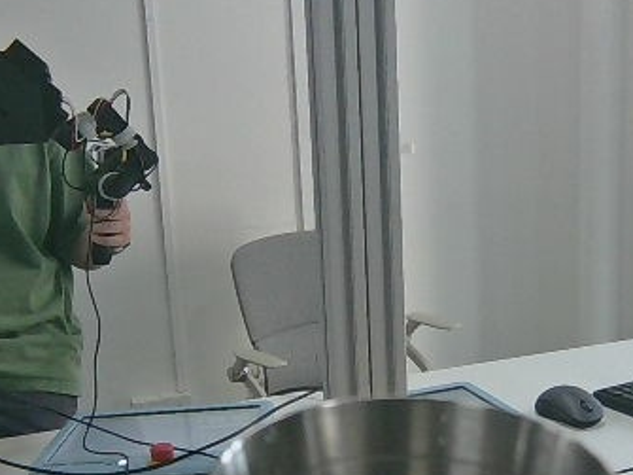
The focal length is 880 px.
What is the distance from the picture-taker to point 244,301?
226.0 cm

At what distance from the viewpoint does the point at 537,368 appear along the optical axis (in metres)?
1.488

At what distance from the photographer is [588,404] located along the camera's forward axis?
48.46 inches

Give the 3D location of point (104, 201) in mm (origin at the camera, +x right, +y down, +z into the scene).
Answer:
(-331, -55, 1386)

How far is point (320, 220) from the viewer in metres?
0.649

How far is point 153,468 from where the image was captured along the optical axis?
1.070 meters

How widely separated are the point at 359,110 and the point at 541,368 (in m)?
0.970

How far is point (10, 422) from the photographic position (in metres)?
1.468

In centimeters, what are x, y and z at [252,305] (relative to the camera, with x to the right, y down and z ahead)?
(-16.6, 17.7, 227.2)

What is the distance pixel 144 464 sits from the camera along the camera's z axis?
1081 mm

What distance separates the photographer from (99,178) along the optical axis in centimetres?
132.2

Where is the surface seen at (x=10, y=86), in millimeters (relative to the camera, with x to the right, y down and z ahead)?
(-395, -194, 1154)

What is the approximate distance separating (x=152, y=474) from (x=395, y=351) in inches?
20.27

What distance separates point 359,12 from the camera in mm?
631

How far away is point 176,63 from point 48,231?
3.431ft
